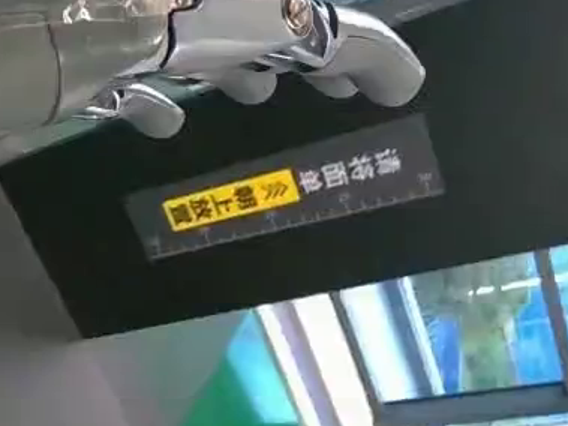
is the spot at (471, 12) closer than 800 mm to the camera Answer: yes
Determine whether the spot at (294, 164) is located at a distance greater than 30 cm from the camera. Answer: yes
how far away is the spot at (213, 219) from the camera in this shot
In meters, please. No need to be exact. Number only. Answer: 0.42
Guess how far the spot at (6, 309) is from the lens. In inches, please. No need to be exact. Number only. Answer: 17
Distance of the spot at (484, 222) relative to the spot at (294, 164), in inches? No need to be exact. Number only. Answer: 5
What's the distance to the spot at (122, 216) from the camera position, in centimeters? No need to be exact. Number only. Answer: 43
